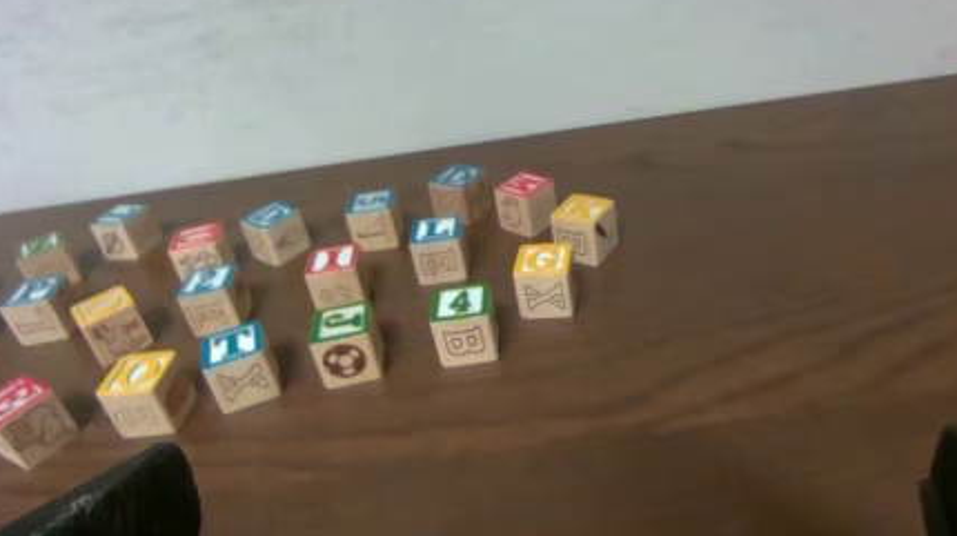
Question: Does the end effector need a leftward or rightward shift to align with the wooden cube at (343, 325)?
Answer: That's left.

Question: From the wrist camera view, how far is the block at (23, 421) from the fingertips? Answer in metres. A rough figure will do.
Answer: Looks like 0.35 metres.

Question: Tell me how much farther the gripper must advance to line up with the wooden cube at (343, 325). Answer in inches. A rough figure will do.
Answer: 10 inches forward.

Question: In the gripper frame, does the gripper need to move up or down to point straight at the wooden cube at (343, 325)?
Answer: Move down.

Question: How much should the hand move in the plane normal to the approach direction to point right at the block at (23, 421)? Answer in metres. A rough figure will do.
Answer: Go 0.25 metres left and 0.15 metres down.

